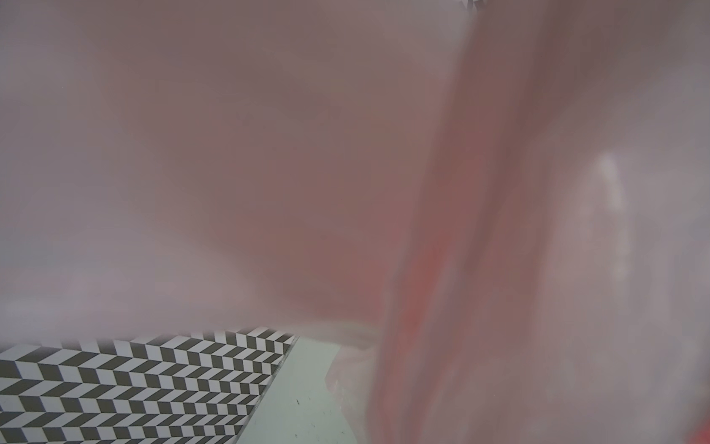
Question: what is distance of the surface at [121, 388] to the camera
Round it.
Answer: approx. 53 cm

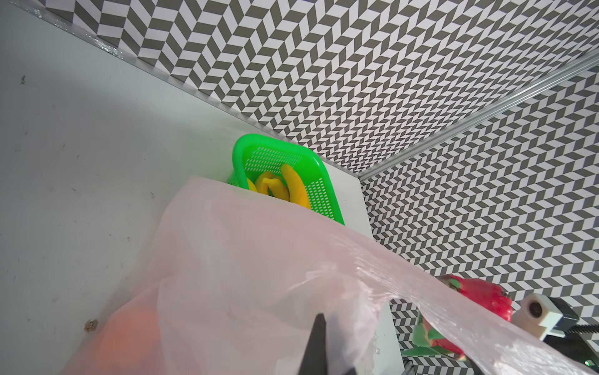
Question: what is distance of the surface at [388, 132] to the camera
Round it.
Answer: approx. 73 cm

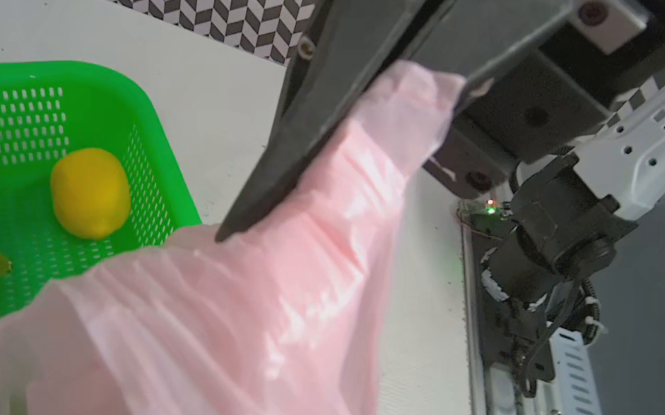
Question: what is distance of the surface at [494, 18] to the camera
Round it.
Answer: approx. 9 cm

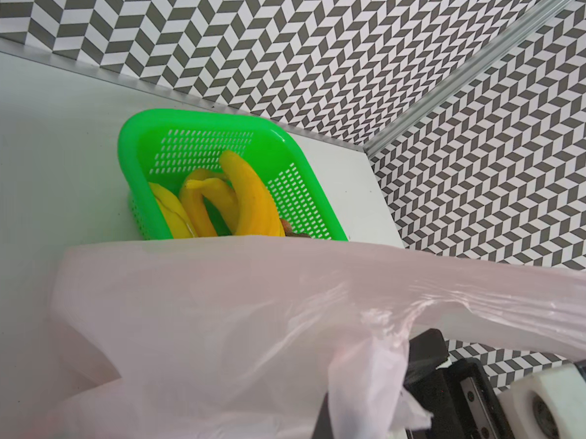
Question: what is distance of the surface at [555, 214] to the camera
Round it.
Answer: approx. 63 cm

